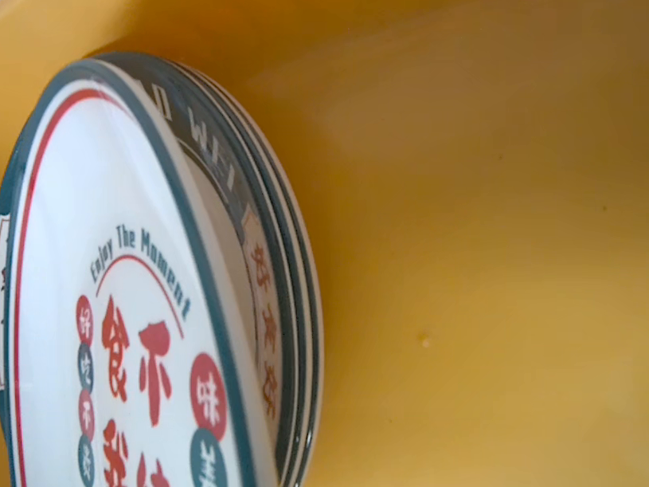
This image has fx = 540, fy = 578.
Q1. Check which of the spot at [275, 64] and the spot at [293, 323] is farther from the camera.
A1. spot at [275, 64]

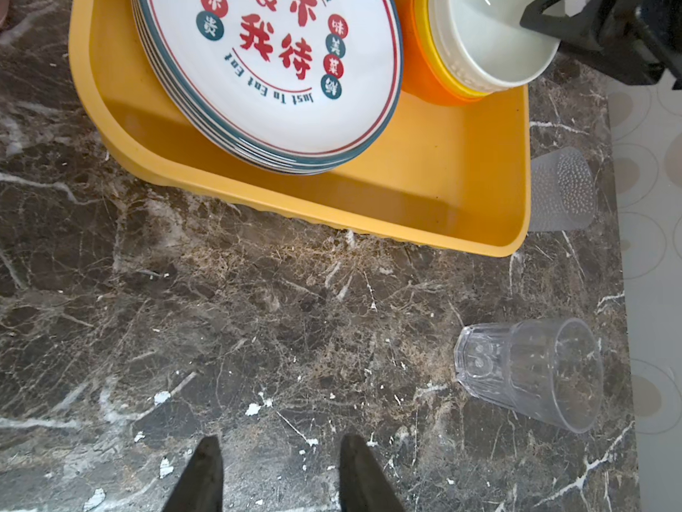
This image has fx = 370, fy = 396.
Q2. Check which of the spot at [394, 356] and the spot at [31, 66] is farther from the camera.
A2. spot at [394, 356]

